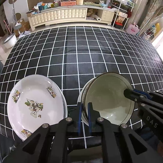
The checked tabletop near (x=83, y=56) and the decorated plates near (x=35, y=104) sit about 8 inches from each other.
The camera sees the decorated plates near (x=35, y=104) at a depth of 6 inches.
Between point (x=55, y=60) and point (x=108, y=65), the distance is 7 inches.
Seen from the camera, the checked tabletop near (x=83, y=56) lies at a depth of 10 inches.
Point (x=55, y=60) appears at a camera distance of 10 inches.
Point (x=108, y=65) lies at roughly 10 inches from the camera.
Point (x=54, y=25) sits 44 inches from the camera.
